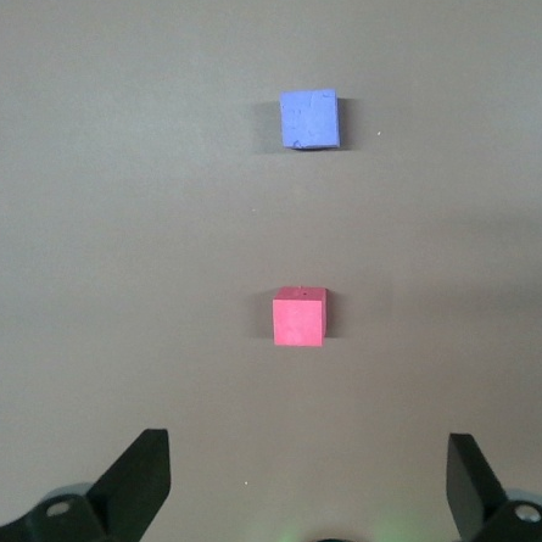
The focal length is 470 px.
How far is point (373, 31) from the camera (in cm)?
55.0
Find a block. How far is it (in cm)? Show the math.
Position in the image: (299, 306)
Opposite edges: (299, 286), (299, 345)
Apparent span = 345 - 286 = 59 px
Real span ≈ 7.5 cm
Distance from the camera = focal length × real span / apparent span = 470 × 7.5 / 59 = 59.7 cm
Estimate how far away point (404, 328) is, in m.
0.635
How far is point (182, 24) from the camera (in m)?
0.558
